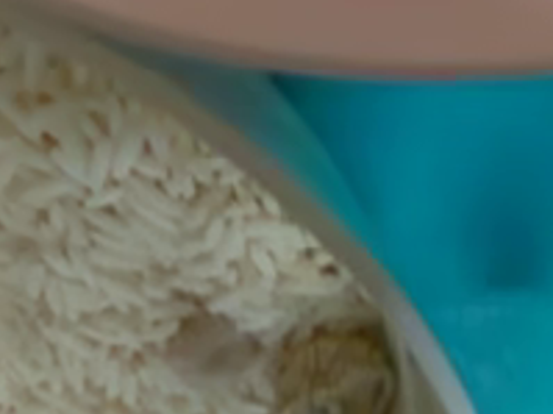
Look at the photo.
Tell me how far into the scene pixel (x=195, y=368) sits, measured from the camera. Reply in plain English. Depth: 0.105 m.
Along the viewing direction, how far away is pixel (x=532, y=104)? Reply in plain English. Estimated at 0.100 m.
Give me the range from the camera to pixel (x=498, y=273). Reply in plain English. It's roughly 0.111 m from the lens.
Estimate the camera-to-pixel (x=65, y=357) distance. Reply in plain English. I'd estimate 0.108 m.
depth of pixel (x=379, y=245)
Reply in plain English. 0.110 m, roughly.
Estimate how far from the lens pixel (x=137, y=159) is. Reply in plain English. I'd say 0.093 m.
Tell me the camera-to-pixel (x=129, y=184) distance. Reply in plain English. 0.094 m, roughly.
